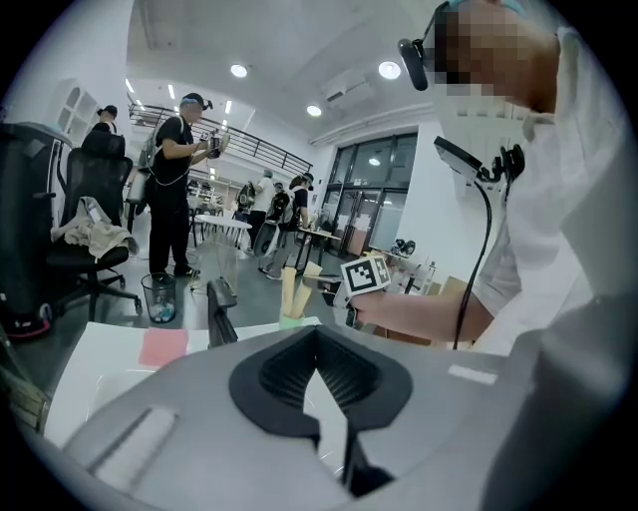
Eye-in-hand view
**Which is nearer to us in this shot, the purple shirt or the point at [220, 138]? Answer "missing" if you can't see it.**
missing

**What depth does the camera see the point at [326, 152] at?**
Roughly 19.4ft.

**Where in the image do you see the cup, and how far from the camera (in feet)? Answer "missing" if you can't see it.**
[291, 322], 1.2ft

